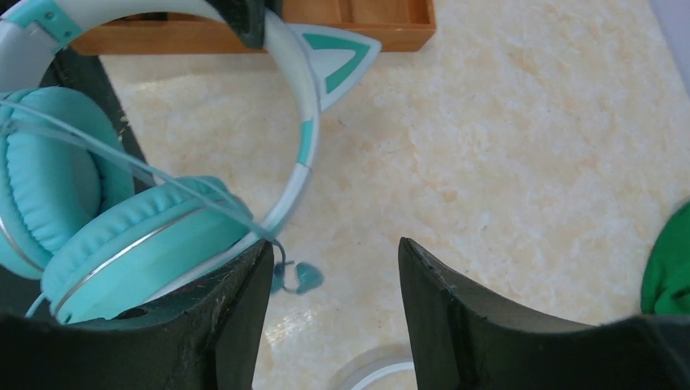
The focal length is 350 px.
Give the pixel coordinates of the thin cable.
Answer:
(193, 192)

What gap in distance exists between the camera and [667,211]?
48.2 centimetres

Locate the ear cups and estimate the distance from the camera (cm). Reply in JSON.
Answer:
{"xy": [122, 244], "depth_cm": 12.4}

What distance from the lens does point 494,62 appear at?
434mm

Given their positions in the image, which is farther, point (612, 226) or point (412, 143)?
point (612, 226)

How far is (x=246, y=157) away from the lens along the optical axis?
0.355 meters

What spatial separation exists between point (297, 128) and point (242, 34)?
0.182 metres

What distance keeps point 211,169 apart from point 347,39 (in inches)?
8.45

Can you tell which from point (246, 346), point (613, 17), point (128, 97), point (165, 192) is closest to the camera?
point (246, 346)

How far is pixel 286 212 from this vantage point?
0.162 metres

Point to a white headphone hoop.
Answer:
(377,370)

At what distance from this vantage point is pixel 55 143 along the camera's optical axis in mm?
144

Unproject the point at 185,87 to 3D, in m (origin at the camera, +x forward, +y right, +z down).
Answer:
(0.346, -0.158, -0.109)

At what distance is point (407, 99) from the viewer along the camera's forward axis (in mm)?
402

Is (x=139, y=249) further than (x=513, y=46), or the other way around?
(x=513, y=46)

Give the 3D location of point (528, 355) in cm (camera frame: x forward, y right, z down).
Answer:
(4.9, 2.6, 2.2)

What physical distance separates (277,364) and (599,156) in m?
0.474

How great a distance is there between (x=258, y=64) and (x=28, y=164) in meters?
0.263

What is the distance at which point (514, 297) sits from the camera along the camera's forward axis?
0.414 m

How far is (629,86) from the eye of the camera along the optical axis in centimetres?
48.4
